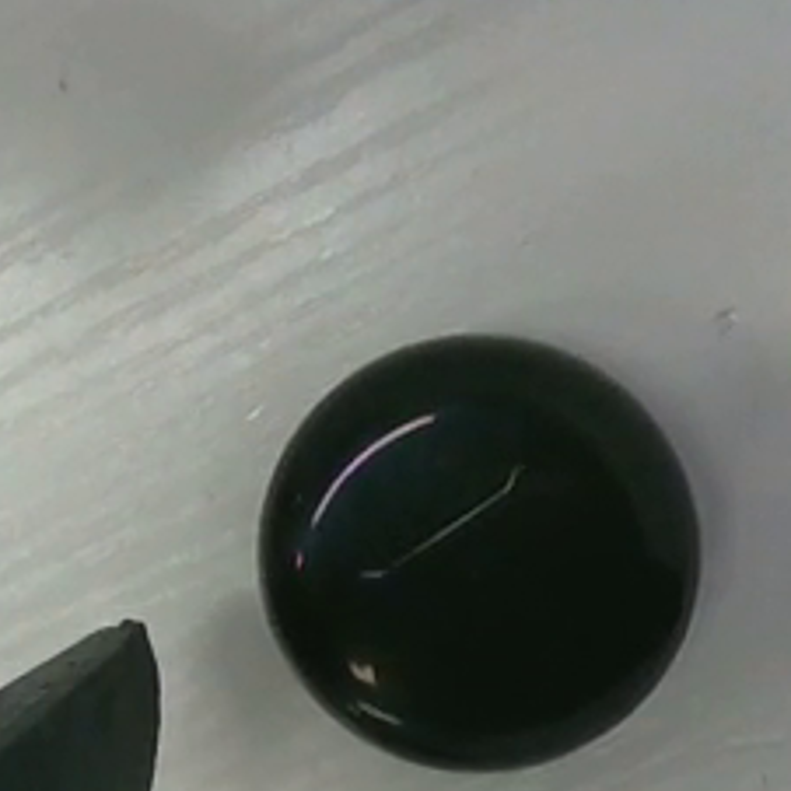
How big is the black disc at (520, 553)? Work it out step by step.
Actual size: about 4.9 cm
Edges: (260, 553), (698, 553)
Size in pixels = 698 - 260 = 438 px
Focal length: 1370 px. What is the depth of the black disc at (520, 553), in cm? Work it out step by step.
Distance = focal length * actual size / size in pixels = 1370 * 4.9 / 438 = 15.3 cm
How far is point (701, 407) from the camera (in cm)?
16.2
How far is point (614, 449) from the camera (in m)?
0.15
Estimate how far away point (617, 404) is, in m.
0.15
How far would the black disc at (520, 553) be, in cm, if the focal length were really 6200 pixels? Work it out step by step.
Distance = focal length * actual size / size in pixels = 6200 * 4.9 / 438 = 69.4 cm
